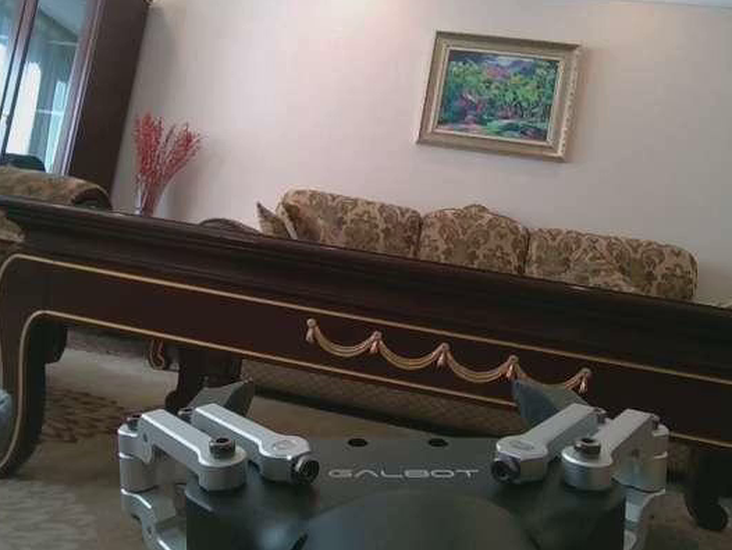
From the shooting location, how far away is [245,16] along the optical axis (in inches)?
128.81

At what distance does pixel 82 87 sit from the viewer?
115.01 inches

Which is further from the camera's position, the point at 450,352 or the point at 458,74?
the point at 458,74

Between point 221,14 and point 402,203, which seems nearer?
point 402,203

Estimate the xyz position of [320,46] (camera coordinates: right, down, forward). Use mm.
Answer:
(-268, -1350, 3188)

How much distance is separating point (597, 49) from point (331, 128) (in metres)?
1.525

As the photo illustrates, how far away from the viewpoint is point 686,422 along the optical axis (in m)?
0.830

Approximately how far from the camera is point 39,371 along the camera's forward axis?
1.020 m

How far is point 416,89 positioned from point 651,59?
49.90 inches

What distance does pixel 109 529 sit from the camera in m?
0.876

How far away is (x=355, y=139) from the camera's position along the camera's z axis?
3113mm

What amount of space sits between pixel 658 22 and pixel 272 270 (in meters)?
2.985

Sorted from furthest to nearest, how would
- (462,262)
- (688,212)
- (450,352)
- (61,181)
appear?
(688,212), (462,262), (61,181), (450,352)

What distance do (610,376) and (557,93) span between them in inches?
98.15

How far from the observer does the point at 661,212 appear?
2843 mm

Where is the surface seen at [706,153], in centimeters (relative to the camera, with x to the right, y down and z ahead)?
(177.3, -63.3, 283.6)

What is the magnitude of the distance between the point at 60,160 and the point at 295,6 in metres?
1.619

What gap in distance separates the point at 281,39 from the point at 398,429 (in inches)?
94.81

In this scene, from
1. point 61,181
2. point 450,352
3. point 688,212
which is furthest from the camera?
point 688,212

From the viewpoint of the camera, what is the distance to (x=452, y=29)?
308.6 centimetres

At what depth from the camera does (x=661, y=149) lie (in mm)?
2870

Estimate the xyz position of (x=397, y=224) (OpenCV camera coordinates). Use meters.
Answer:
(0.155, -0.252, 2.732)

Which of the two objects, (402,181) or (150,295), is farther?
(402,181)
